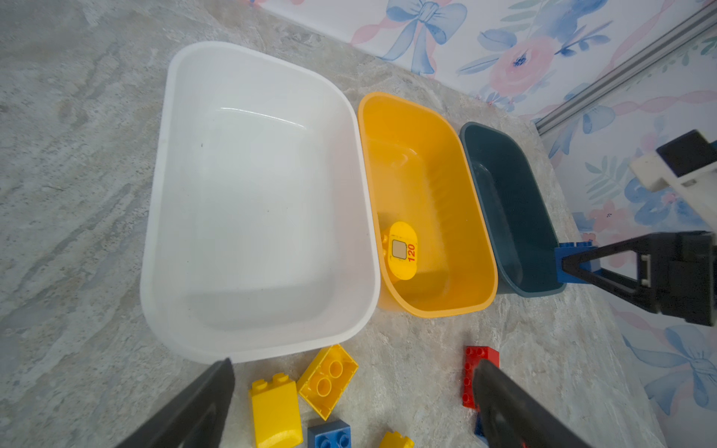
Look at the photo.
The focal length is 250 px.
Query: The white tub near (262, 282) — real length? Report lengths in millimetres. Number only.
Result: 246
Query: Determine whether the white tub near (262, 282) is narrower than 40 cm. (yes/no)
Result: yes
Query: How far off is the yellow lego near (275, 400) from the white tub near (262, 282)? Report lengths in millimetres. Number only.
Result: 90
